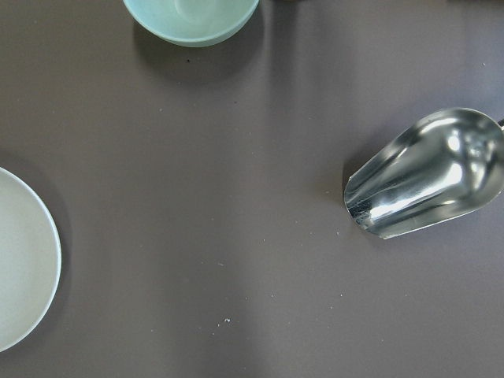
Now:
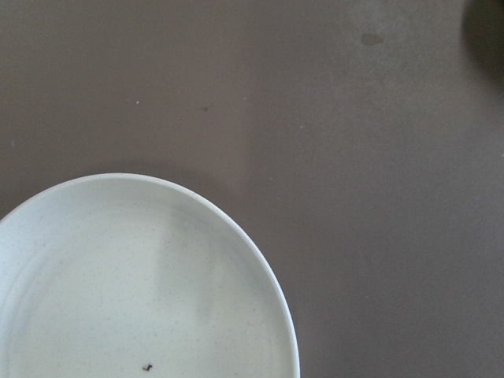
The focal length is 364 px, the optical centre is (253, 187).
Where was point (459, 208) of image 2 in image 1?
[142, 142]
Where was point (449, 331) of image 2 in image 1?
[144, 206]
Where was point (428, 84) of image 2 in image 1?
[119, 74]
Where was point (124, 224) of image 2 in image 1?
out of view
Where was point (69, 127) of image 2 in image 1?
out of view
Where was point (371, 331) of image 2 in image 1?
[107, 215]
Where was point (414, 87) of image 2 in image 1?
[112, 77]
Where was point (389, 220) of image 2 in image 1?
[108, 155]
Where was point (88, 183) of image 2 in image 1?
out of view
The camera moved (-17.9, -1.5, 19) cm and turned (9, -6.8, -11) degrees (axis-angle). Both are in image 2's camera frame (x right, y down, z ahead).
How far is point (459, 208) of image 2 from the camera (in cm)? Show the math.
In image 1: (142, 142)
Lens distortion: small
Corrected for the turn = (142, 142) rotated by (-9, 6.8, 11) degrees = (193, 184)
Disparity in x = 193 − 459 = -266 px
Pixels from centre = 193 − 253 = -60 px
Depth = (focal length × move right − pixels from centre × move ahead) ÷ disparity = (364 × (-17.9) − (-60) × 19) ÷ (-266) = (-6515.6 − (-1140)) ÷ (-266) = -5375.6 ÷ (-266) = 20.2 cm
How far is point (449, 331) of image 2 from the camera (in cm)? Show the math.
In image 1: (144, 206)
Lens distortion: small
Corrected for the turn = (144, 206) rotated by (-9, 6.8, 11) degrees = (181, 246)
Disparity in x = 181 − 449 = -268 px
Pixels from centre = 181 − 253 = -72 px
Depth = (focal length × move right − pixels from centre × move ahead) ÷ disparity = (364 × (-17.9) − (-72) × 19) ÷ (-268) = (-6515.6 − (-1368)) ÷ (-268) = -5147.6 ÷ (-268) = 19.2 cm
